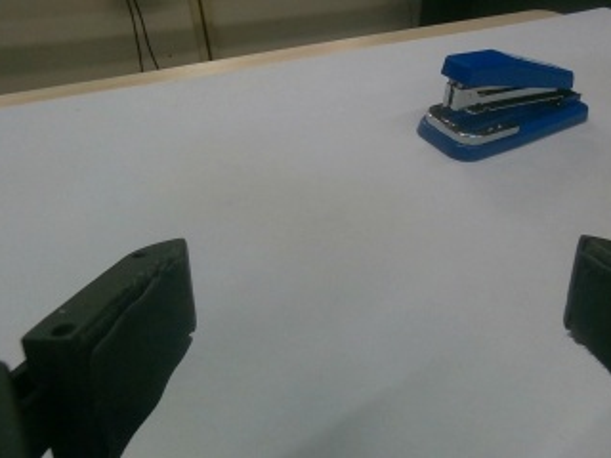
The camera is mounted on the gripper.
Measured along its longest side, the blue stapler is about 11.3 cm.
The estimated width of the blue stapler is 6.7 cm.
